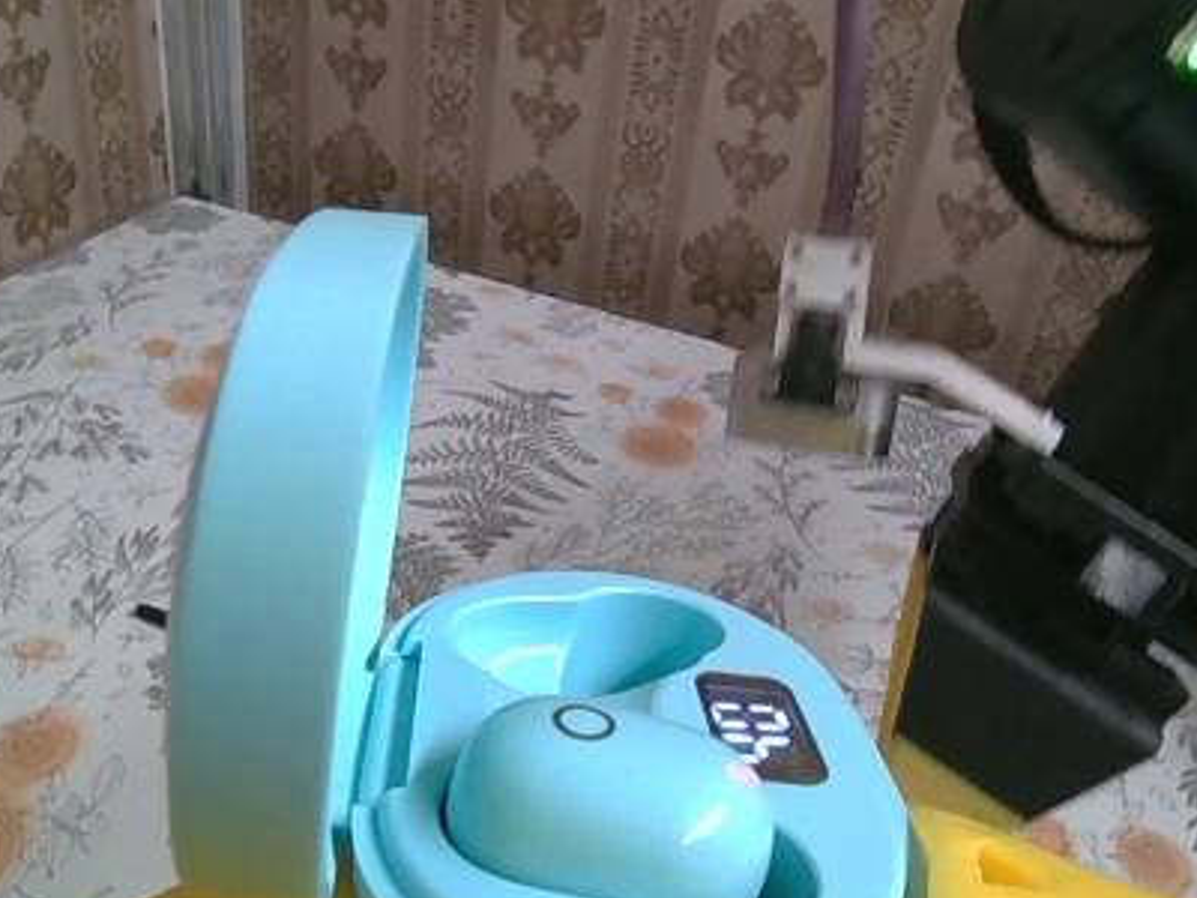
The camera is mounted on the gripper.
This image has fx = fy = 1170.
If the earbud located at x=585, y=797 were nudged slightly leftward in the image, would it get farther sideways from the lid?
No

Suppose this photo were printed on window glass so it reads correctly from indoors. Seen from outdoors, is the earbud located at x=585, y=797 to the left or right of the lid?
Left

If each object's y is its pixel distance from the top edge of the image, which is farther from zero, the lid or the earbud located at x=585, y=797?
The earbud

